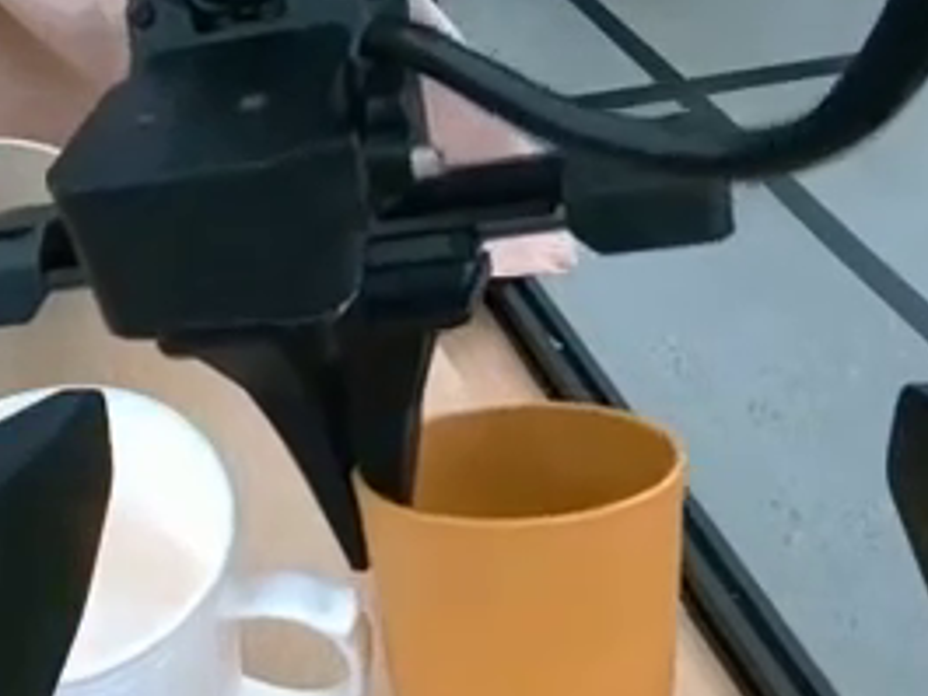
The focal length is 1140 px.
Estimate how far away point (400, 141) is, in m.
0.215
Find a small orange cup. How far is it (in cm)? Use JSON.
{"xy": [530, 578], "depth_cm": 23.9}
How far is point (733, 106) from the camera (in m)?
2.297
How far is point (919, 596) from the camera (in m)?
1.413
